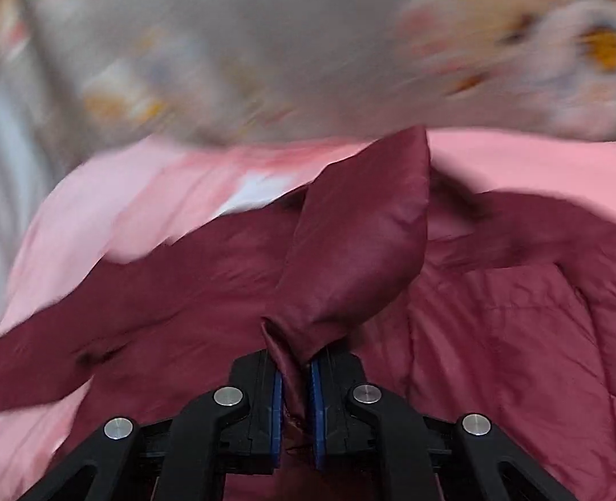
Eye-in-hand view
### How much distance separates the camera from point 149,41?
about 0.39 m

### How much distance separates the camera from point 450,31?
about 0.30 m

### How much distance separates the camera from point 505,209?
about 0.22 m

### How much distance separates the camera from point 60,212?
about 0.48 m

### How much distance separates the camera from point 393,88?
about 0.38 m

